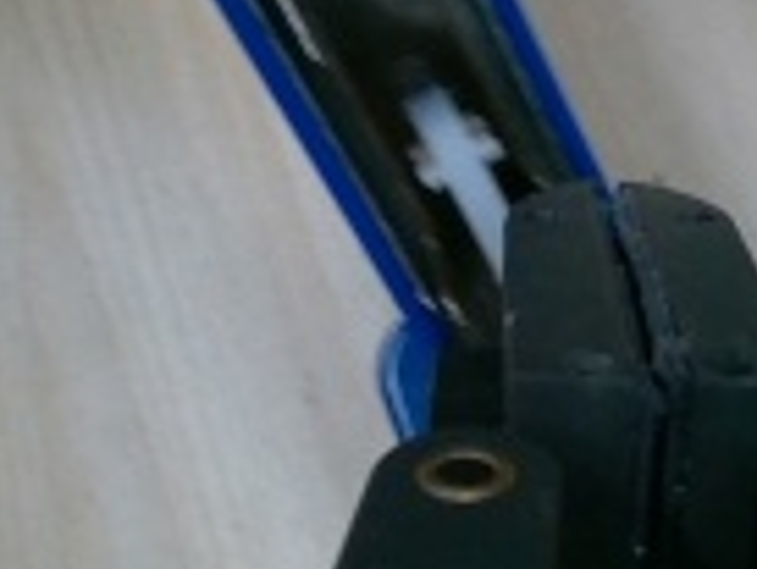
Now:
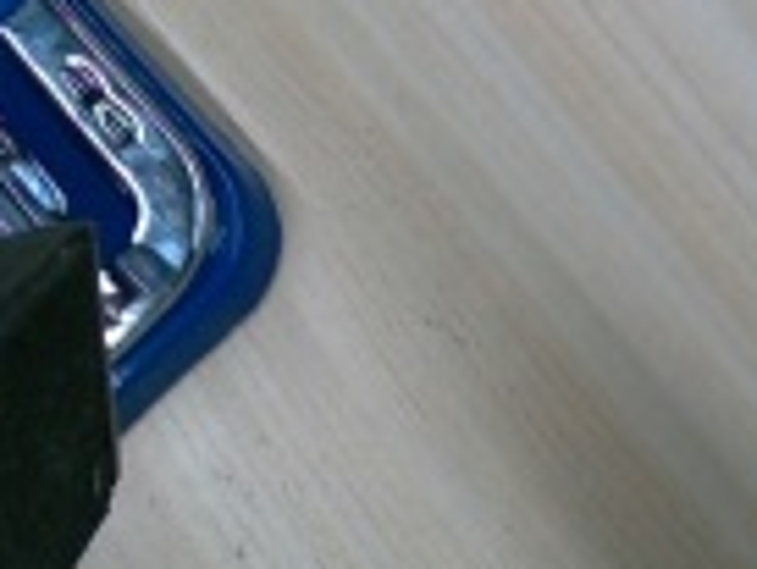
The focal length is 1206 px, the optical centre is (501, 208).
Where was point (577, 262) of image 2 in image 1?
out of view
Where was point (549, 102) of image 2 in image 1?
out of view
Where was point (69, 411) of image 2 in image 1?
on the gripper
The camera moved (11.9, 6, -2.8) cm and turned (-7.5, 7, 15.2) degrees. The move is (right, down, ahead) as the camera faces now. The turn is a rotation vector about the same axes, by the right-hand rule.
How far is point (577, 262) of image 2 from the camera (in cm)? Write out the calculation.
Same point in image 1: out of view, so can't triangulate
Estimated depth ≈ 16.5 cm
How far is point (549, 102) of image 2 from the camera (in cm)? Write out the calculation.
Same point in image 1: out of view, so can't triangulate
Estimated depth ≈ 17.0 cm
